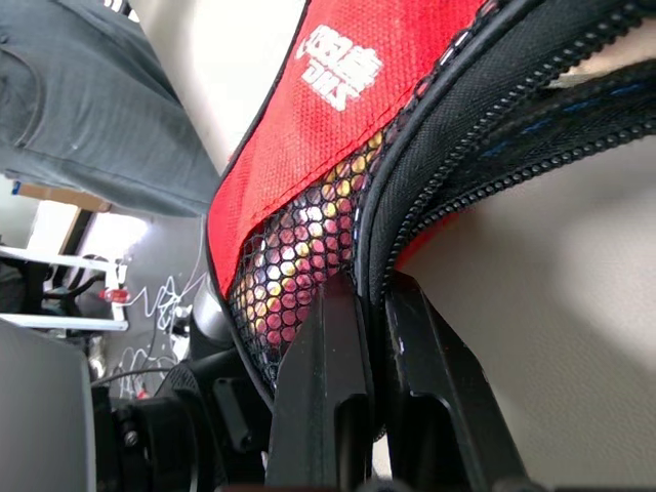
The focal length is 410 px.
Compute the depth of pixel (407, 221) in camera coordinates.
80mm.
Who's closer to the camera, pixel (334, 65) or pixel (511, 33)?
Pixel (511, 33).
Please report the distance between the lens and pixel (441, 211).
82mm.
Determine whether pixel (629, 275) is positioned at a distance of less than 40mm from the camera.
No.
Checking: how far is pixel (511, 33) from pixel (441, 211)?
33mm.
If you stretched a string from pixel (334, 65) straight to pixel (407, 221), how long would it be?
48mm.
Say the depth of pixel (458, 118).
70mm.
